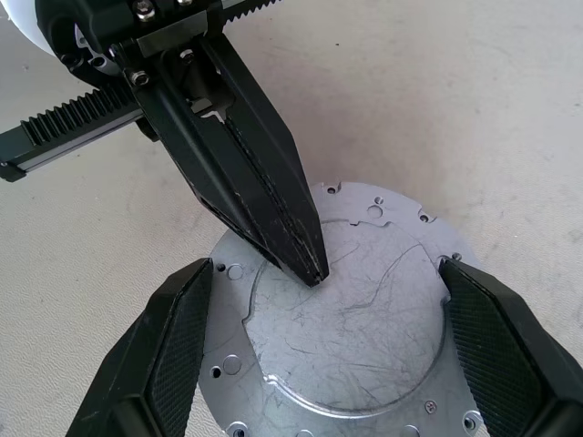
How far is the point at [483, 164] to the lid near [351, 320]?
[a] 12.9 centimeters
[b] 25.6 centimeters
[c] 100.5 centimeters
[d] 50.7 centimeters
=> a
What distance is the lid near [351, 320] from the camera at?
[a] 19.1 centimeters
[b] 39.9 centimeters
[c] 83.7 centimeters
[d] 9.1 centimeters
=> d
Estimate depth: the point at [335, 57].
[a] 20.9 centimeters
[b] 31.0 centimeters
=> a
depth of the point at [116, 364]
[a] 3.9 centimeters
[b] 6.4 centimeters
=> b
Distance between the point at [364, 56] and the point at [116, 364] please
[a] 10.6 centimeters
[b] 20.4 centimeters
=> b
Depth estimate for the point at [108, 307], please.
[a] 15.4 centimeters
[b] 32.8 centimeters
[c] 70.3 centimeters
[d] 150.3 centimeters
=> a
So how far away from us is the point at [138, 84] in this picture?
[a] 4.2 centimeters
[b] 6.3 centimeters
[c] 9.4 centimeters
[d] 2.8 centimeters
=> c
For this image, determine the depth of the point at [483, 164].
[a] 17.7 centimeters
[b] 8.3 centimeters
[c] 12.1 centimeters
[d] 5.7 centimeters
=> a
